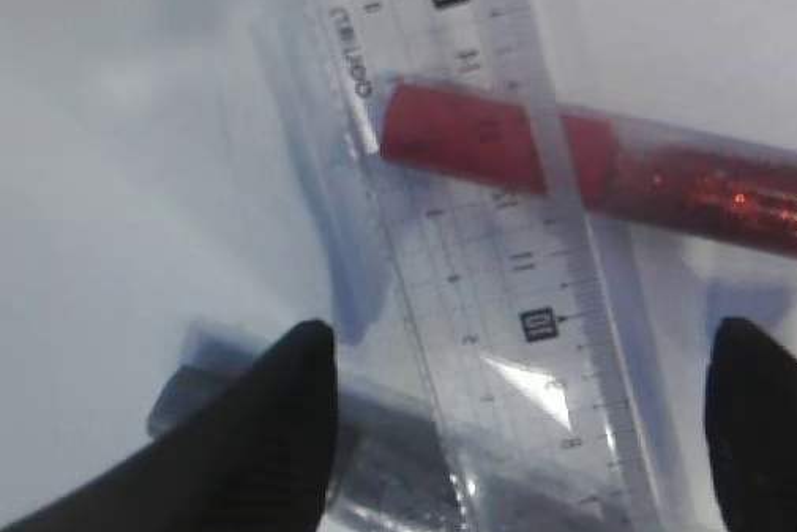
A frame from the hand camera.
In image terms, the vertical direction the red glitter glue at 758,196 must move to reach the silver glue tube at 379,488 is down.
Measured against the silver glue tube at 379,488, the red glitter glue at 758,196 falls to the right in the image.
